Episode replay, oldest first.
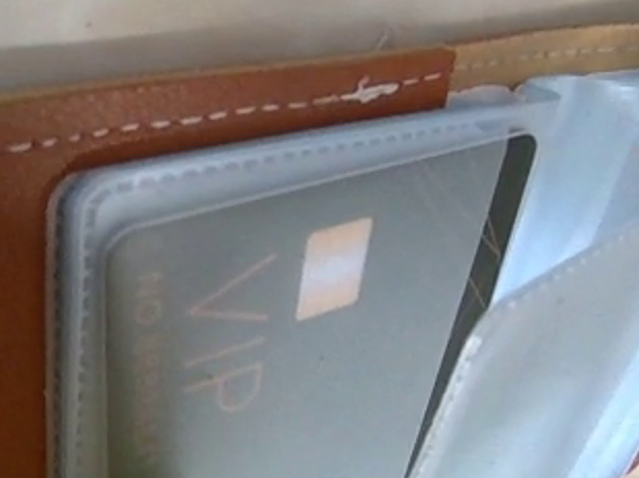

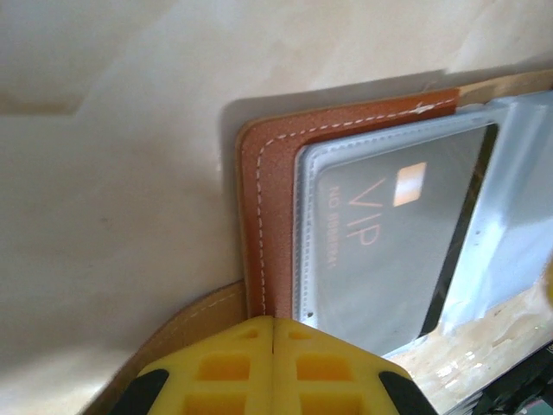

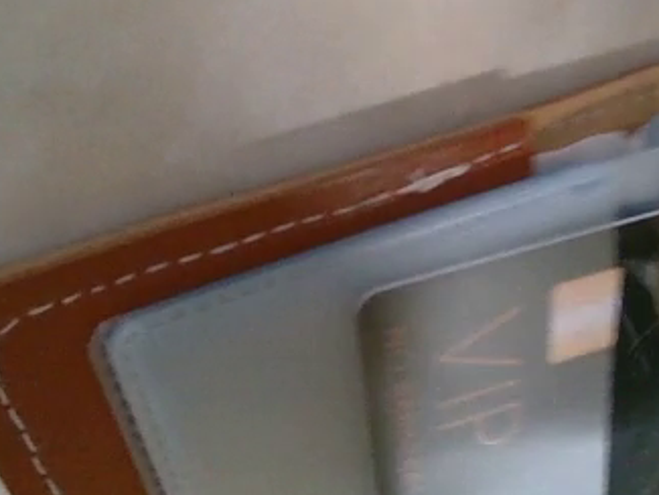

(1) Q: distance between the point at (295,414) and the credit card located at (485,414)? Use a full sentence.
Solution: The point at (295,414) and the credit card located at (485,414) are 23 mm apart.
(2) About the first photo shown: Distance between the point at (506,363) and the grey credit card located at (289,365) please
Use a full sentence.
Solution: The distance of the point at (506,363) from the grey credit card located at (289,365) is about 48 mm.
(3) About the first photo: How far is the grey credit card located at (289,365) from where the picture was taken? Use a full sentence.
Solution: The estimated depth of the grey credit card located at (289,365) from the camera is 90 mm.
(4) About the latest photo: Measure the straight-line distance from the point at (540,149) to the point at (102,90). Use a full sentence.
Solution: The point at (102,90) lies at a distance from the point at (540,149) of about 44 mm.
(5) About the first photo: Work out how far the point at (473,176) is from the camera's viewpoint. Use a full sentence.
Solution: Looking through the camera, the point at (473,176) is about 96 mm away.
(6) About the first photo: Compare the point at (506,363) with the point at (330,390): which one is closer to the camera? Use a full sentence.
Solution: Checking the point at (506,363) against the point at (330,390), the one with less depth is the point at (330,390).
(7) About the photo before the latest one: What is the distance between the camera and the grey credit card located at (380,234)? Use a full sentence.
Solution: The range from the camera to the grey credit card located at (380,234) is 93 mm.
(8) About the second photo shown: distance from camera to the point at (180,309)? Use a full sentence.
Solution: From the look of it, the point at (180,309) is 83 mm from the camera.
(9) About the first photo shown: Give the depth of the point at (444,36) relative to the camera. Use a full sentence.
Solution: From where the picture was taken, the point at (444,36) is about 94 mm away.
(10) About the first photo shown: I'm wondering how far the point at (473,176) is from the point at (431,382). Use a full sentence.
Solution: The actual distance between the point at (431,382) and the point at (473,176) is close to 32 mm.
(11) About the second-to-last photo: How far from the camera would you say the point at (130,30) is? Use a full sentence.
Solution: The point at (130,30) has a depth from the camera of 51 mm.
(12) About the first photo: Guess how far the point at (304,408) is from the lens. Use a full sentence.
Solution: The camera sees the point at (304,408) at a depth of 96 mm.
